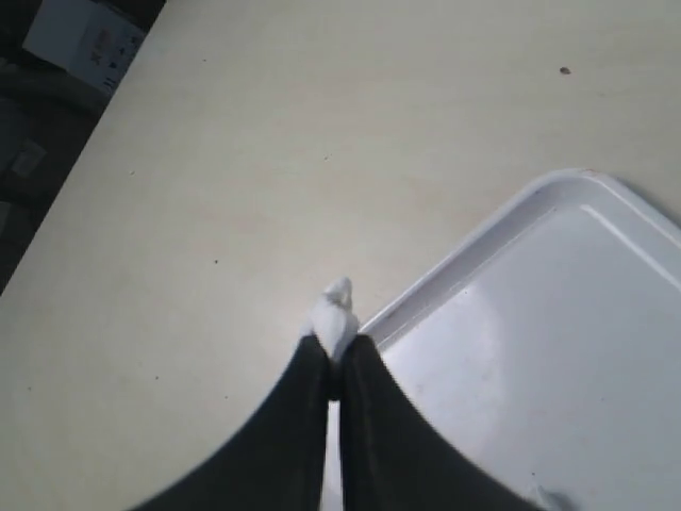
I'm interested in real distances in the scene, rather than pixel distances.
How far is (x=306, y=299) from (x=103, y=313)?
0.897 feet

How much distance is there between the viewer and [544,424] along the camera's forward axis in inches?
9.34

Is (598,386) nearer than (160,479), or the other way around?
(598,386)

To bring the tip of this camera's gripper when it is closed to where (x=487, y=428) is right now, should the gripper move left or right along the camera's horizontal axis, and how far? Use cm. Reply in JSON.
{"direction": "right", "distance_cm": 7.2}

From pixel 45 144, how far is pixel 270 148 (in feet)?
4.912

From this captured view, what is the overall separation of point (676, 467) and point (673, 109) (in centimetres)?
16.7

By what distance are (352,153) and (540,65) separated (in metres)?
0.141

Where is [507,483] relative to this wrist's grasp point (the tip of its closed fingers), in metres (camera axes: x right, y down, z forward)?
(0.076, 0.080, 0.117)

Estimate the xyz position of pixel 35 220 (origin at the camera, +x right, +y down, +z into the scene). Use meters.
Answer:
(-0.884, -0.037, 1.545)

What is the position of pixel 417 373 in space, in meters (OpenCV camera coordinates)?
(0.043, 0.076, 0.286)

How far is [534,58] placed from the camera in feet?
1.074

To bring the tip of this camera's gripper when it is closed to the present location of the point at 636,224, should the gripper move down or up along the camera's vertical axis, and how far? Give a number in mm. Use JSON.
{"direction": "up", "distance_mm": 36}

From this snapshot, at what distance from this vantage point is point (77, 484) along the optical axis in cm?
44.0

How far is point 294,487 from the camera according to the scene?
0.207 feet

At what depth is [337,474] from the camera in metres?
0.293

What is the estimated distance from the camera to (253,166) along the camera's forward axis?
18.58 inches

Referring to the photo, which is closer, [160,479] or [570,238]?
[570,238]

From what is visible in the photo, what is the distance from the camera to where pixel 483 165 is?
0.318 meters

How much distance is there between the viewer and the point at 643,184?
25.6 cm

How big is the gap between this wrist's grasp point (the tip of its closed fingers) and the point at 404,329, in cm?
18.6

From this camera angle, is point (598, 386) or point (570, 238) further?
point (570, 238)

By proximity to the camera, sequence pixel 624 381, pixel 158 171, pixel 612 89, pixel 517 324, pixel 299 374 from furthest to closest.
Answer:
1. pixel 158 171
2. pixel 612 89
3. pixel 517 324
4. pixel 624 381
5. pixel 299 374

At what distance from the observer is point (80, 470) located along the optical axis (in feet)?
1.459

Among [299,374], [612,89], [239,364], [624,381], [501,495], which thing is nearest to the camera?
[501,495]

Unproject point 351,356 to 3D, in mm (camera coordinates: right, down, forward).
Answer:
(3, 24, 104)

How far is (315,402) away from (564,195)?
0.225 metres

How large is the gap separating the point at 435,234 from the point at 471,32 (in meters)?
0.155
